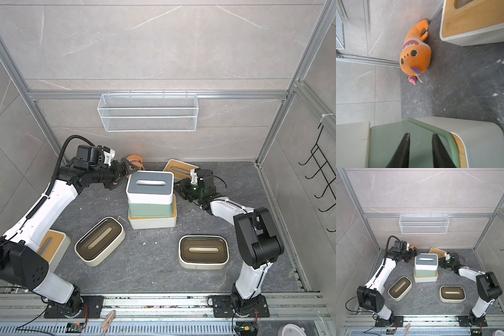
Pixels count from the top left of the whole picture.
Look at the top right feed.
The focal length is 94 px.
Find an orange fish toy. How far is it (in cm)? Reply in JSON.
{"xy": [416, 58], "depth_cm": 29.6}
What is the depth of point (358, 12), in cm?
33.9
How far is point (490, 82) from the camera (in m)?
0.17
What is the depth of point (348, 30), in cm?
41.9
